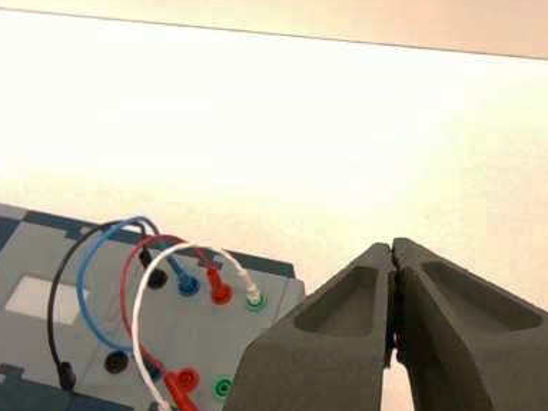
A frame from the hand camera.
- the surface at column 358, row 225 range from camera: 48.1 cm
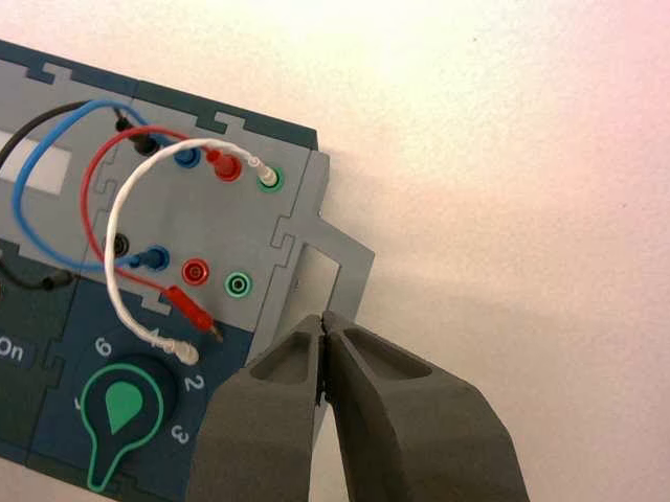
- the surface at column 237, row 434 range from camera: 7.0 cm
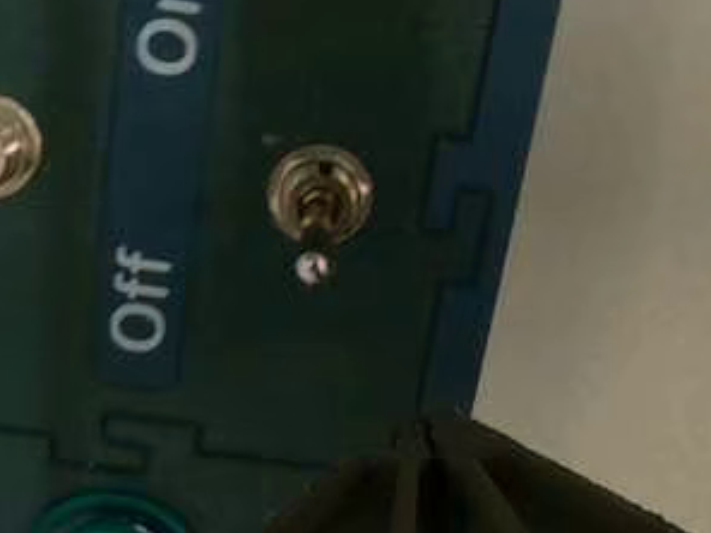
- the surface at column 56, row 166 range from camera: 16.8 cm
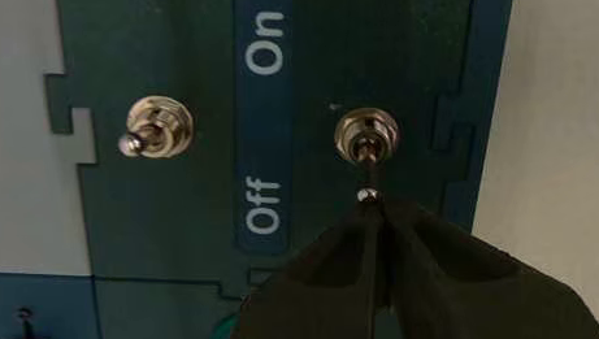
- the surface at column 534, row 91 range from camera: 22.8 cm
